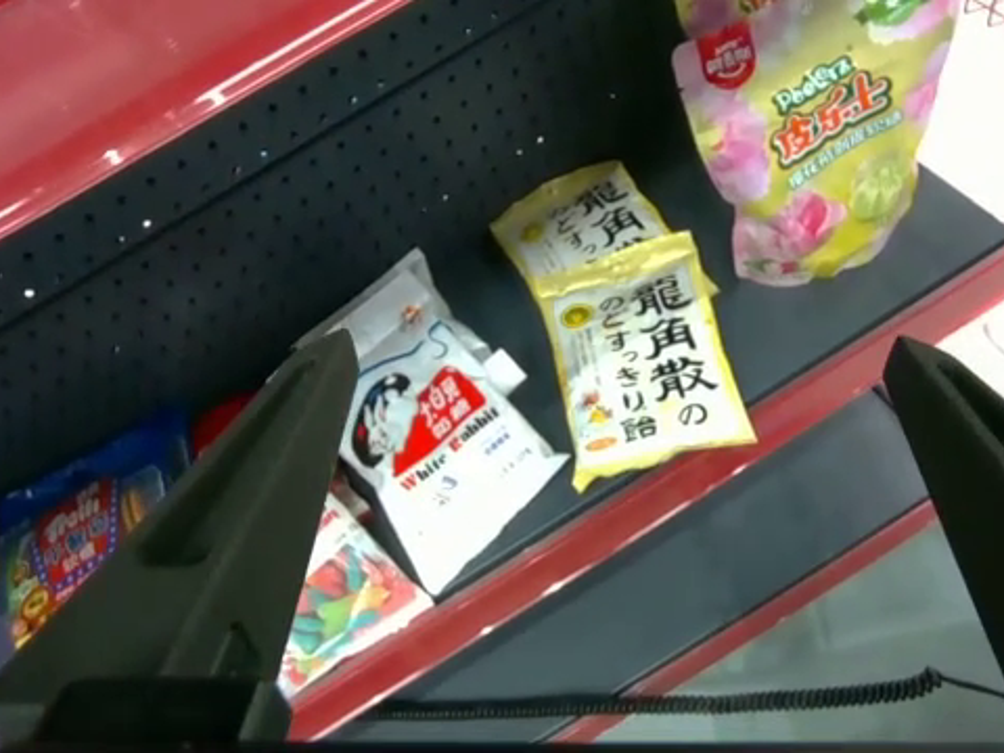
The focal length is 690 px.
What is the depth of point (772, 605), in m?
0.814
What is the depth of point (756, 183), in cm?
45.8
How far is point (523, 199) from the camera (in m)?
0.631
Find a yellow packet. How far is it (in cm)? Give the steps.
Location: (651, 398)
Edge pixels: (560, 381), (719, 336)
Span in the image = √((719 − 560)² + (381 − 336)²) = 165 px
True span ≈ 12.2 cm
Distance from the camera = focal length × true span ÷ span in the image = 690 × 12.2 ÷ 165 = 51.0 cm
